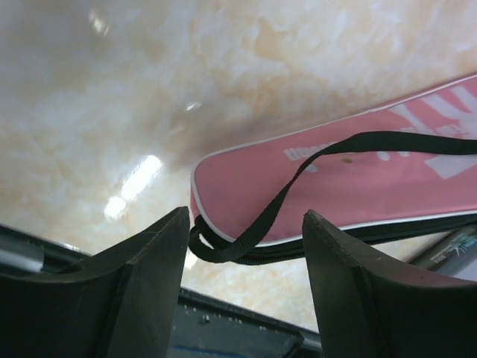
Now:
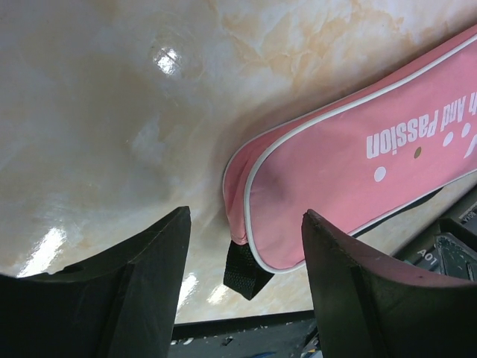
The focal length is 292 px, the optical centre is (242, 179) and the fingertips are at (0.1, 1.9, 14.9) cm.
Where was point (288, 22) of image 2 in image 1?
[247, 73]
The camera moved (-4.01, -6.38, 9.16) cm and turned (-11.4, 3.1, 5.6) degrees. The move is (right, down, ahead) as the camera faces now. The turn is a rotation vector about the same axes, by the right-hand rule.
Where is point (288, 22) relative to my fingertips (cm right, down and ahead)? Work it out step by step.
In image 1: (247, 73)
Lens distortion: small
With the camera's turn undone = (247, 73) rotated by (11.4, -3.1, -5.6) degrees = (216, 2)
Parallax in x = 216 − 288 = -72 px
Pixels from centre = 216 − 242 = -26 px
Depth = (focal length × move right − pixels from centre × move ahead) / parallax = (292 × (-4.01) − (-26) × 9.16) / (-72) = (-1170.92 − (-238.16)) / (-72) = -932.76 / (-72) = 13.0 cm
Right of the camera = (x − centre x) × depth / focal length = (288 − 242) × 13.0 / 292 = 2.0 cm
Down from the camera = (y − centre y) × depth / focal length = (22 − 179) × 13.0 / 292 = -7.0 cm
From the fingertips = (right, down, depth) − fingertips = (2.0, -7.0, 13.0) − (0.1, 1.9, 14.9) = (1.9, -8.9, -1.9) cm
Between the fingers? no
